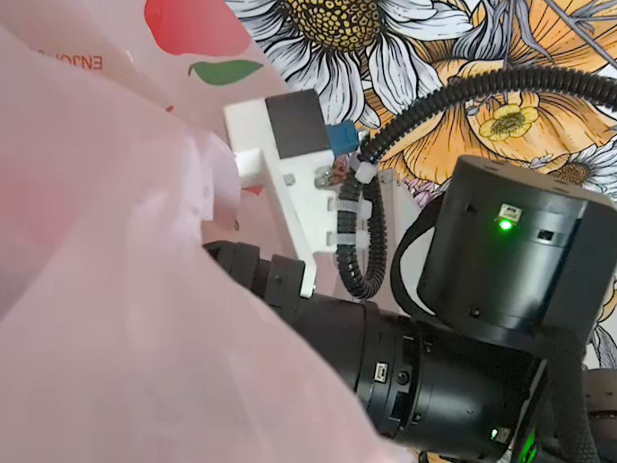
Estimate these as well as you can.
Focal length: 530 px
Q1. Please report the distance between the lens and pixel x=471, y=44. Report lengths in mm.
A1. 566

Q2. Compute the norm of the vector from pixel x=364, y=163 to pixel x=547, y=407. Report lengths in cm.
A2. 13.1

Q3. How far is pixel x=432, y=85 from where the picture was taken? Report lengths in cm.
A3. 61.1

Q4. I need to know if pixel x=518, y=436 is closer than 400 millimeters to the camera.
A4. Yes.

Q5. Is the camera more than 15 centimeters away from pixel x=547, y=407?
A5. Yes.

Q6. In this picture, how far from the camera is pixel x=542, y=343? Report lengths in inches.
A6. 8.3

